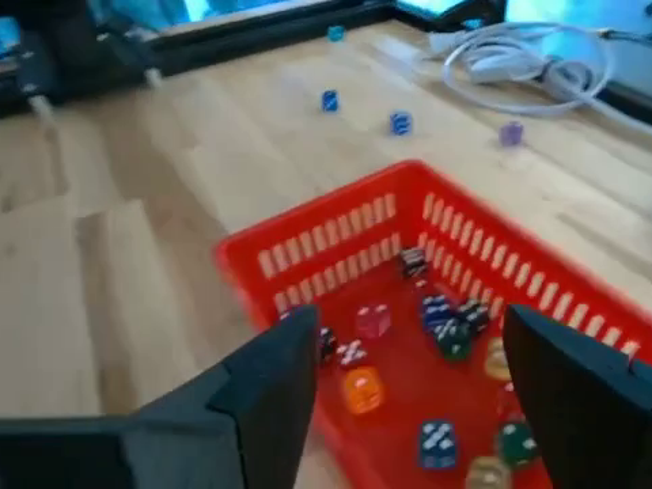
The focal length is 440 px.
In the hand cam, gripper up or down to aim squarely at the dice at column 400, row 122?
Up.

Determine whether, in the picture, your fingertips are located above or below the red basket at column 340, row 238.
Below.

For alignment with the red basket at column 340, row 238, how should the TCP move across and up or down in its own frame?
0.030 m left, 0.020 m down.

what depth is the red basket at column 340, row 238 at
0.223 m.

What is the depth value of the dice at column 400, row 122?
0.362 m.

